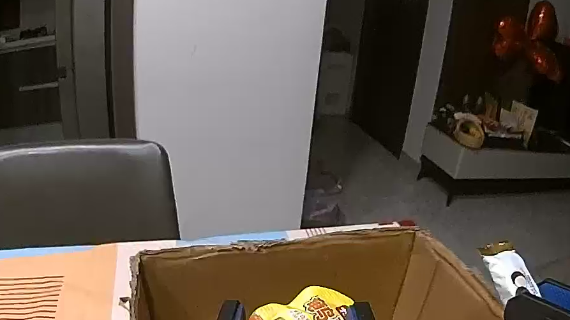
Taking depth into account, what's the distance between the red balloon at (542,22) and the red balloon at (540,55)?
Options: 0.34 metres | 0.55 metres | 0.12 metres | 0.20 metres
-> 0.34 metres
